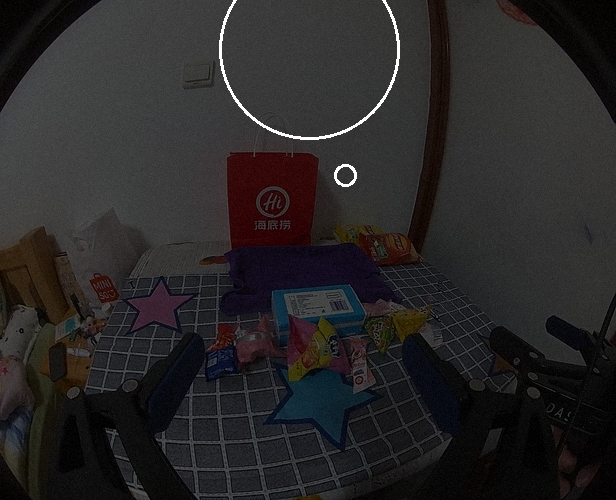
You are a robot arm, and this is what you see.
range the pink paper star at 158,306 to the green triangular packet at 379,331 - 44.5cm.
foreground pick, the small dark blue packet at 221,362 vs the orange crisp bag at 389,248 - The small dark blue packet.
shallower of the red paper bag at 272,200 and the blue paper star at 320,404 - The blue paper star.
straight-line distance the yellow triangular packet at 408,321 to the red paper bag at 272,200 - 41.9cm.
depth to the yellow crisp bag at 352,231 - 70.8cm.
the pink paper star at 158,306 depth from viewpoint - 43.0cm.
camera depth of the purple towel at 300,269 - 59.4cm.
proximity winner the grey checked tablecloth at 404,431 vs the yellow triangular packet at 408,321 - The grey checked tablecloth.
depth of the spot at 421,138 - 69.8cm.
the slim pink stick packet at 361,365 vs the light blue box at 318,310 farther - The light blue box.
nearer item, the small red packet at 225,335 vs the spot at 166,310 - The small red packet at 225,335.
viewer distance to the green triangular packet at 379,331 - 39.2cm.
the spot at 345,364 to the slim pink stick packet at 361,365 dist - 2.5cm.
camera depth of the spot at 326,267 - 61.5cm.
